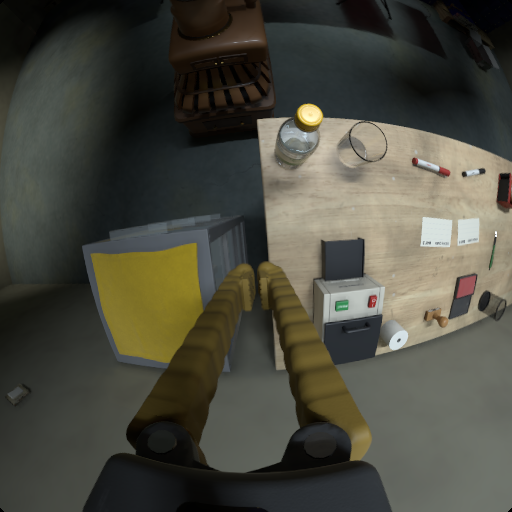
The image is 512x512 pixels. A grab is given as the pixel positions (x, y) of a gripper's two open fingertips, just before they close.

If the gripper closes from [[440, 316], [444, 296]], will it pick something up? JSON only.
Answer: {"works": false, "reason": "finger_hits_object"}

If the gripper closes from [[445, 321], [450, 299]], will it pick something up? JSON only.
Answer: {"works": false, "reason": "misses"}

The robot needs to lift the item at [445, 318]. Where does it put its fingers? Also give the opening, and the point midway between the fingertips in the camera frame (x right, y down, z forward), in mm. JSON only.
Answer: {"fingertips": [[436, 330], [441, 307]], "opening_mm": 74, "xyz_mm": [515, 178, 436]}

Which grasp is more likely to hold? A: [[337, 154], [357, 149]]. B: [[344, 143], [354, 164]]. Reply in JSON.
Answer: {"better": "A", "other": "finger_hits_object"}

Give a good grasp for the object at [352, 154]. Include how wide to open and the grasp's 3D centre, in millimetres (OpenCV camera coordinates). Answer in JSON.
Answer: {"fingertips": [[338, 133], [363, 170]], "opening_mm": 84, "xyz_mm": [180, -196, 348]}

